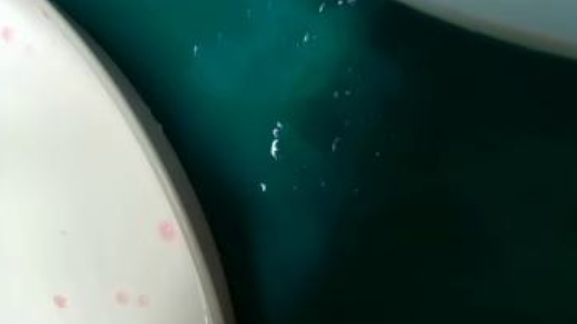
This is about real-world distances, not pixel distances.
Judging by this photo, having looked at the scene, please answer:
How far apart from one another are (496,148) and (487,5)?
2.1 centimetres

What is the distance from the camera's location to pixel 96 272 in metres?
0.112

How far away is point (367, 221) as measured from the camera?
0.300 feet

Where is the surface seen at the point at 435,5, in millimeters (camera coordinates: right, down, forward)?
(22, -24, 84)

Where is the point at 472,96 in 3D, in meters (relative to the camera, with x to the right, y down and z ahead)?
(0.028, -0.010, 0.085)

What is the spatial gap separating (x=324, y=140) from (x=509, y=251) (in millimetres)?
34

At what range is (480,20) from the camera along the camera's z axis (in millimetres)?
82

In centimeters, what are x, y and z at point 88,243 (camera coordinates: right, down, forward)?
(-4.4, 1.8, 11.1)

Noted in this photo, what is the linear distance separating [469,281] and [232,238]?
42 mm

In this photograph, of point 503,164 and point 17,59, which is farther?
point 17,59

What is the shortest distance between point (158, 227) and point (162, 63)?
0.033 metres

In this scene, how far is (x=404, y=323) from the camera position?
91 mm

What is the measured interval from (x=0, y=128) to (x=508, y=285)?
0.354ft

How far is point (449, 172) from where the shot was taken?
0.087m

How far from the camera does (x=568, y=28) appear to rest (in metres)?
0.079

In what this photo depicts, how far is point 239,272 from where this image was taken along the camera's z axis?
0.100m

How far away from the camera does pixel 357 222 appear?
0.301 ft

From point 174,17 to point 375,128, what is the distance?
0.043 m

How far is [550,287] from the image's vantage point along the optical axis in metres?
0.084

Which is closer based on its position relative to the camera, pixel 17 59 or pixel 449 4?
pixel 449 4

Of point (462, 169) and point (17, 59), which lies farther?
point (17, 59)
